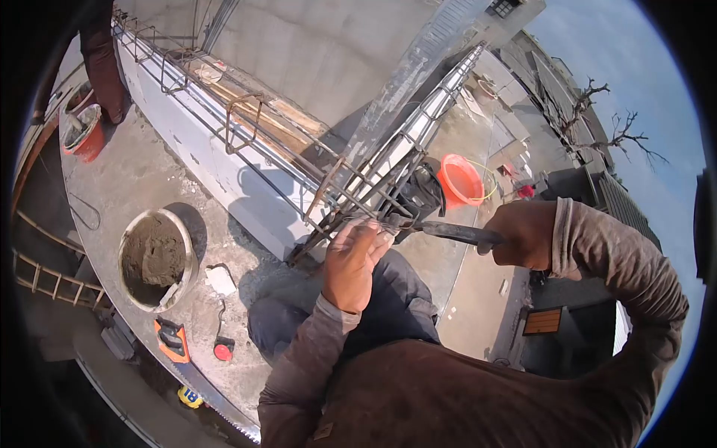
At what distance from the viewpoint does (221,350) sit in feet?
1.786

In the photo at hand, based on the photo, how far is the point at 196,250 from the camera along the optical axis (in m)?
0.625

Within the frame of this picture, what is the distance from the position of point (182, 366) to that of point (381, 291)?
718 millimetres

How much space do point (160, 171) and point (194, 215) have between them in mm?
249

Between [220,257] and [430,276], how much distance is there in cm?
85.4

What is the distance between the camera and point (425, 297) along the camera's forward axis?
1.898 ft

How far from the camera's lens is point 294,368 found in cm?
28.3

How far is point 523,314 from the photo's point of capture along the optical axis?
5417mm

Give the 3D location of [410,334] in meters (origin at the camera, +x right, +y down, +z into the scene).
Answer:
(0.123, 0.272, 0.523)

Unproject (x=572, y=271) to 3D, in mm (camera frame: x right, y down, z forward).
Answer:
(210, 45, 153)

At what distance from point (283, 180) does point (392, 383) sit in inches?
14.64

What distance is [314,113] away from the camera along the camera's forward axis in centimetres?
431.1

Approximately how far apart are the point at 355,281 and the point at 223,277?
22.43 inches

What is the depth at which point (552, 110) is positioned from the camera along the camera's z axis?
6.255 m

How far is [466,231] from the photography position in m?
0.244

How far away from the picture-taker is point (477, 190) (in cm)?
111.3

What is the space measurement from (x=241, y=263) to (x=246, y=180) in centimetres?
41.1

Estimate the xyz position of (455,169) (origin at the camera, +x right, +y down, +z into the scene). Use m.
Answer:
(0.492, -0.298, 1.114)
